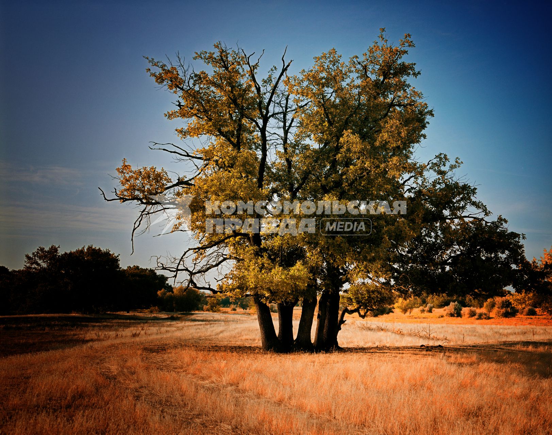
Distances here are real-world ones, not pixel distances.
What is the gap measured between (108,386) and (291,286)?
710 centimetres

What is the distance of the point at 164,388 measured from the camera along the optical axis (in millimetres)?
8680

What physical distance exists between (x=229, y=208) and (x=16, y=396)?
30.0 feet

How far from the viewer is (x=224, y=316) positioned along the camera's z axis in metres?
64.4

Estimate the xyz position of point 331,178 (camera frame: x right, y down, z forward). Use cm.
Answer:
(253, -179, 1462)

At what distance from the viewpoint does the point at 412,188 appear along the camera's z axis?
15.3 metres

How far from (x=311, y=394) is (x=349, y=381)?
5.77 ft

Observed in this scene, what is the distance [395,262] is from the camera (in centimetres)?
1549

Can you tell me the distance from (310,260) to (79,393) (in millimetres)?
9406

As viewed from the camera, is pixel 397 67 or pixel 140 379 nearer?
pixel 140 379

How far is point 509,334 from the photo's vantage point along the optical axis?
31812 millimetres

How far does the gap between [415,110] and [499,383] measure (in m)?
13.1

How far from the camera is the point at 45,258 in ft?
150

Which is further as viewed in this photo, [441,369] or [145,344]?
[145,344]

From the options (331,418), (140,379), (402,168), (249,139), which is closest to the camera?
(331,418)

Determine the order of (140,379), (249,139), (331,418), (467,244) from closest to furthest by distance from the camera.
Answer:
(331,418)
(140,379)
(467,244)
(249,139)

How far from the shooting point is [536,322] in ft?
146

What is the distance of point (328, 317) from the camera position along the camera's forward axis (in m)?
19.0

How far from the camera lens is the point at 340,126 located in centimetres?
1562

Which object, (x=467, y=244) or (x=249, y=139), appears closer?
(x=467, y=244)

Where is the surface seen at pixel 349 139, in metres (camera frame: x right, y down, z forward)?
(3.16, -3.38, 13.82)

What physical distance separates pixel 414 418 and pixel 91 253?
51.9 m

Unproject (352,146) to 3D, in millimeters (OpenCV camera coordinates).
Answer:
(3185, -2953, 13297)
